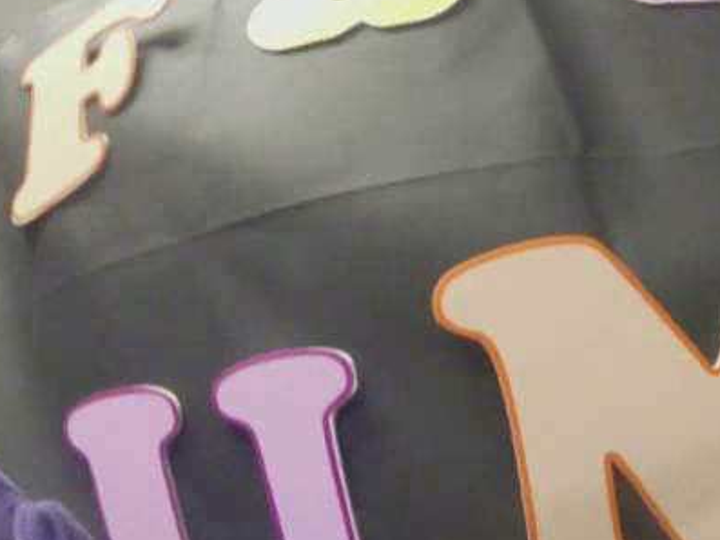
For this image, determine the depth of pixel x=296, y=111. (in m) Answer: 0.51 metres
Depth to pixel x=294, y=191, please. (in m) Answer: 0.47 metres
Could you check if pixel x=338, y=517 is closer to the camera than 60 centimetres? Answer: Yes
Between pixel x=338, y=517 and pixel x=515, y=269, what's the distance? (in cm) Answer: 24 centimetres
